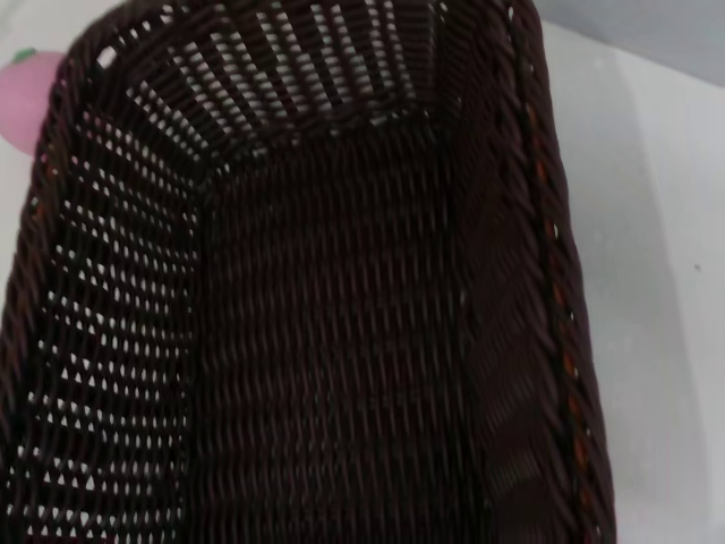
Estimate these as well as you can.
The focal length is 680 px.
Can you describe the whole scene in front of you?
A dark, deep woven basket with a braided rim fills most of the view, and no items can be seen inside it. It rests on a white surface, with a rounded pink object with a bit of green at the upper left. A plain grey area is visible in the upper right corner.

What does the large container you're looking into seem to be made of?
It seems to be made of woven wicker or plastic rattan strands.

Guess how far the point at 658,353 is from the lens. Answer in centimeters.
Roughly 28.8 cm.

Please compare the point at 597,258 and the point at 333,176 and say which is nearer to the camera.
The point at 597,258 is in front.

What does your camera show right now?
A dark brown woven basket, seen from above and empty as far as I can see, sits on a white surface with a pink object partly visible beside it.

How far away from the viewer does the point at 446,23 sit (centimeters)?
Looks like 29.9 cm.

